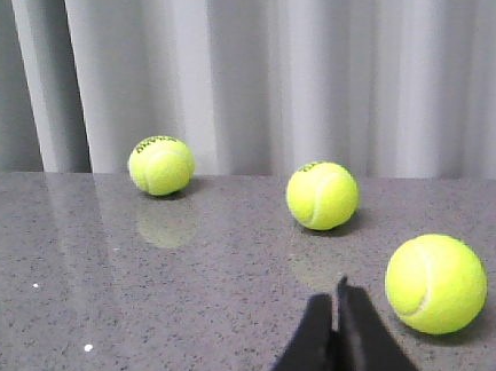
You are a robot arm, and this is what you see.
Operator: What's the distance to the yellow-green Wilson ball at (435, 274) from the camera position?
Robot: about 35.8 centimeters
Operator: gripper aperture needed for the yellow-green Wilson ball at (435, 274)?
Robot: about 6.6 centimeters
